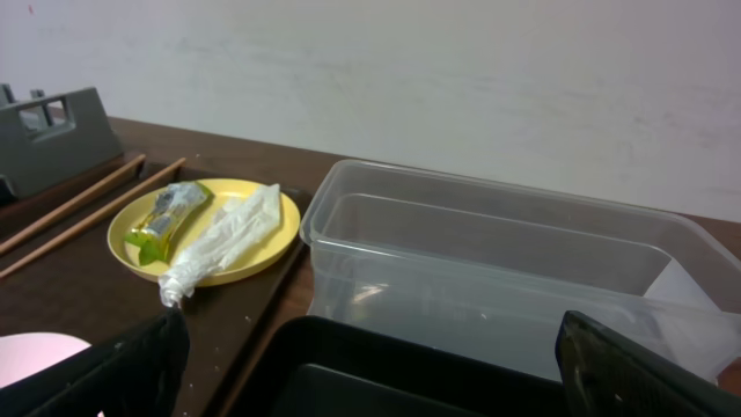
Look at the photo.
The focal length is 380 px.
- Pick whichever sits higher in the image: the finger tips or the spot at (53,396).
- In the image, the finger tips appear higher than the spot at (53,396).
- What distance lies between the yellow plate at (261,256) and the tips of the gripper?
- Distance is 0.295 m.
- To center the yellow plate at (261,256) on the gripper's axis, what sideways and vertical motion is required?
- The gripper should go 0.106 m to the left and 0.127 m down.
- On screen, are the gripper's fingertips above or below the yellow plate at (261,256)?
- In the 2D image, the gripper's fingertips are below the yellow plate at (261,256).
